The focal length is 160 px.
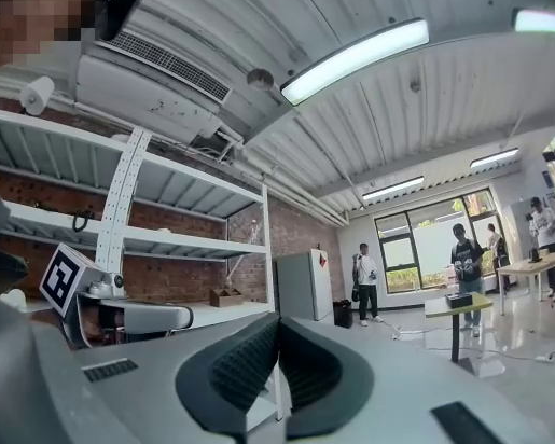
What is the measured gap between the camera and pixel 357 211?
450.4cm

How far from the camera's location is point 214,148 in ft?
6.005

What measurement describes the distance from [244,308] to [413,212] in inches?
193.72

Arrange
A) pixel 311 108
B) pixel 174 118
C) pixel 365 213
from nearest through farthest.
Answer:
pixel 174 118 → pixel 311 108 → pixel 365 213

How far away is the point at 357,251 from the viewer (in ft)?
14.284

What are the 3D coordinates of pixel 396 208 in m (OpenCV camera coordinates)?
(3.286, -0.439, 4.081)

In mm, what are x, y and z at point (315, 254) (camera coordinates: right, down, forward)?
(468, 403, 1995)

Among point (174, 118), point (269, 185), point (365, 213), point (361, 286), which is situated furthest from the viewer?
point (365, 213)

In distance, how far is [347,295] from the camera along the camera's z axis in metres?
4.135

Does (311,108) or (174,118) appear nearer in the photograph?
(174,118)

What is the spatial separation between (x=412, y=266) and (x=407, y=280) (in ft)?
1.253

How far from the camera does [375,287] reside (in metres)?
2.980

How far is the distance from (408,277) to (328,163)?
141.78 inches

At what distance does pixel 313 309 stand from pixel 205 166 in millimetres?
2099

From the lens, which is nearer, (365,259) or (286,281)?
(286,281)

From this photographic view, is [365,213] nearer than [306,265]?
No

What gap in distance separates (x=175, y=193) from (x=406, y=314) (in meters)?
4.502

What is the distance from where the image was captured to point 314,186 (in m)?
3.291

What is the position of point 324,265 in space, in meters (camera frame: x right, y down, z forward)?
(0.645, 0.584, 2.145)

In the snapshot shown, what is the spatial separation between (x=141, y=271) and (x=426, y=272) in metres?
5.389

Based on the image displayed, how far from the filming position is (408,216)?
3883 millimetres

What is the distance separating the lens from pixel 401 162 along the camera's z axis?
2434 mm

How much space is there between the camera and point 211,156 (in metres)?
1.766
